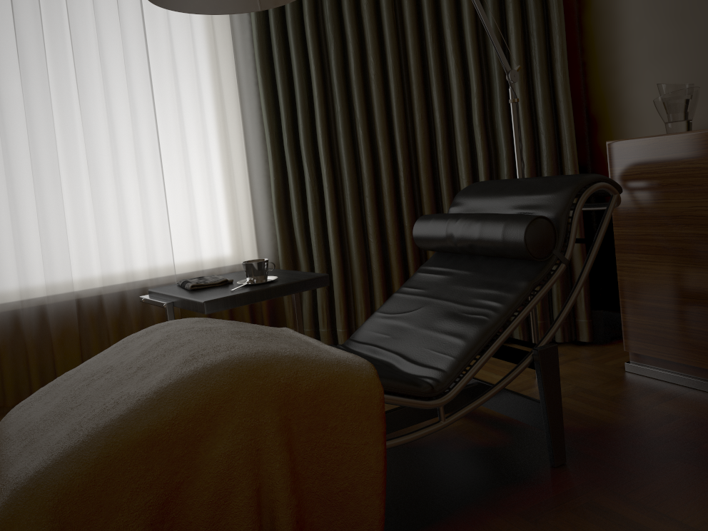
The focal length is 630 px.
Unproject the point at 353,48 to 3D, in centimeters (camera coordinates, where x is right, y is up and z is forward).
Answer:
(0, 104, 296)

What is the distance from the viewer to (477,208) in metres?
2.15

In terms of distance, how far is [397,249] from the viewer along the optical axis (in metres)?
3.09

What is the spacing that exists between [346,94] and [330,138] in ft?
0.76

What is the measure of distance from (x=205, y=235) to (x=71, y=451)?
2.03 metres

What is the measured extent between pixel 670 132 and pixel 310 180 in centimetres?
162

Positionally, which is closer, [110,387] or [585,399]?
[110,387]

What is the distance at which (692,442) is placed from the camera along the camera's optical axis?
1870 millimetres

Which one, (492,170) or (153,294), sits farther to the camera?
(492,170)

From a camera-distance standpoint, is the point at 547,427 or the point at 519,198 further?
the point at 519,198

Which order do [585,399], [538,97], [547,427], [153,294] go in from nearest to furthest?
[547,427] → [585,399] → [153,294] → [538,97]

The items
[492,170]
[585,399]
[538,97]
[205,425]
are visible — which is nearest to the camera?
[205,425]

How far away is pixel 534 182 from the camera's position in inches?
79.4

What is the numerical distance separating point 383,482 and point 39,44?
2410 millimetres

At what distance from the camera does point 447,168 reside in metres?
3.00

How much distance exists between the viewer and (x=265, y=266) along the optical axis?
229 centimetres

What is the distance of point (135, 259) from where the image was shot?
9.90 feet

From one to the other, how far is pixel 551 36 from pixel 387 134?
0.87 m

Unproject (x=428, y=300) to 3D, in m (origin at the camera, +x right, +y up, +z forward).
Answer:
(0.24, -0.11, 2.02)

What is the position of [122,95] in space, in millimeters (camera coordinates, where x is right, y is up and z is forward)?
(-1097, 805, 2929)

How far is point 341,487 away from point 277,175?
2005 mm

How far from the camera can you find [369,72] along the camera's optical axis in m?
2.99

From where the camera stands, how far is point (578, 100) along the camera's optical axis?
2945 mm
